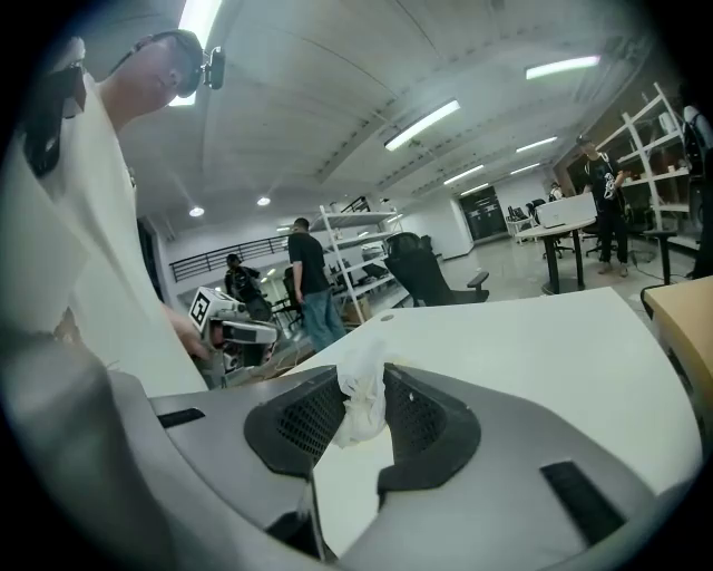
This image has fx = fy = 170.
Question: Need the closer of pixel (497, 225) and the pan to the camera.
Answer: not in view

